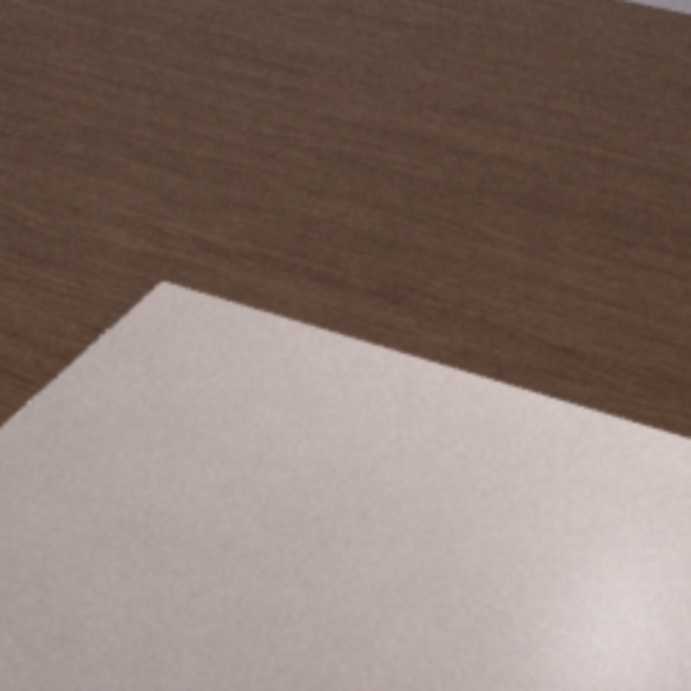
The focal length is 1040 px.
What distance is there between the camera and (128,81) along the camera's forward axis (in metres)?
2.763

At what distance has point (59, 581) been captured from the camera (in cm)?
29.0

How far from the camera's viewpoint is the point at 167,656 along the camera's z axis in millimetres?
273

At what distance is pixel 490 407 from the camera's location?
0.387 m

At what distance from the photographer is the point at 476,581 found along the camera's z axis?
31.1cm

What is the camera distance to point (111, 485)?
326mm

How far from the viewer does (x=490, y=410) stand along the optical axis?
386 millimetres

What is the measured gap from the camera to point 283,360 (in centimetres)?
39.6

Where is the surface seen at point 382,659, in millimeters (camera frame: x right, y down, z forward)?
(10, 86, 282)

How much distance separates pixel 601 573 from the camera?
1.051 ft
